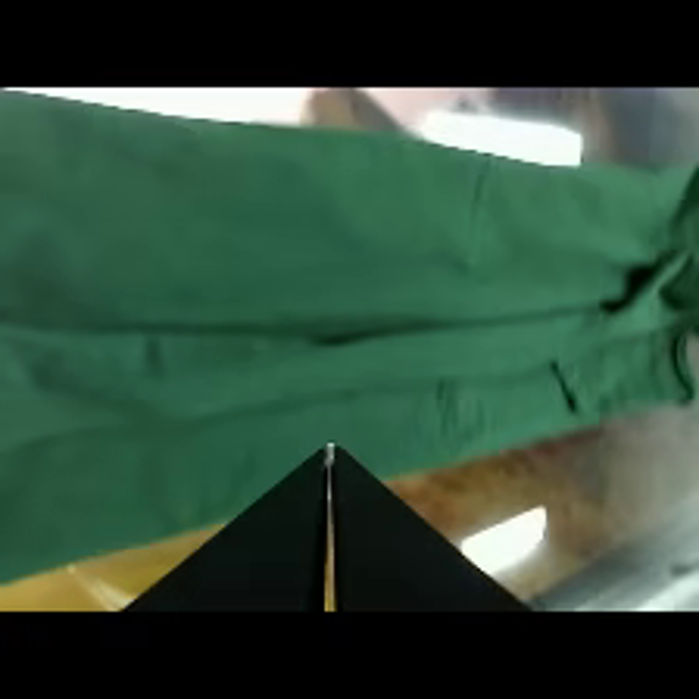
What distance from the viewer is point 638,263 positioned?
60.7cm

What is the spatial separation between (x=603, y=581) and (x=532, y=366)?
288 mm

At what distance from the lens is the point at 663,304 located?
2.118 ft

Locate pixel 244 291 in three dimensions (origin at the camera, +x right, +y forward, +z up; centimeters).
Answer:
(-4.1, 37.6, 3.5)

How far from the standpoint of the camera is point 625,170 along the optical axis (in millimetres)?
565

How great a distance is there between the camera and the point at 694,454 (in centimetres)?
77.2

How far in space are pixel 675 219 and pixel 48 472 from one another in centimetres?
52.5

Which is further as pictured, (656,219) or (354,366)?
(656,219)

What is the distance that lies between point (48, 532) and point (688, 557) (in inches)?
28.74

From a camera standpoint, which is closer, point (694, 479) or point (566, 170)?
point (566, 170)

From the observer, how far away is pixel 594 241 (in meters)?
0.553

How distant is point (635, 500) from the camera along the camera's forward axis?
715 mm

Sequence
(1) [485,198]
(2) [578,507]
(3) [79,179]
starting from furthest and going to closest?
(2) [578,507], (1) [485,198], (3) [79,179]

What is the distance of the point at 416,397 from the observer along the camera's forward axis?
1.570 feet

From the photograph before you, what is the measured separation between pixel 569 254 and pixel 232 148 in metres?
0.289

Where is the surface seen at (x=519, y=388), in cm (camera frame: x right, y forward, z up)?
(14.2, 55.1, -2.0)

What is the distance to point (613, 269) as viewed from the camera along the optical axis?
0.587 m

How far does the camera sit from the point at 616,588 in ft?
2.422

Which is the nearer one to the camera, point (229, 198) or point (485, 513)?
point (229, 198)

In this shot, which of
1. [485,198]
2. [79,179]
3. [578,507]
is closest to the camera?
[79,179]

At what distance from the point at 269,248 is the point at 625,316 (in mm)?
359

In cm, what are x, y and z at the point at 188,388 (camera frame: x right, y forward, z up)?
(-6.8, 37.1, -1.3)

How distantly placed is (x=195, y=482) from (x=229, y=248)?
0.399 feet
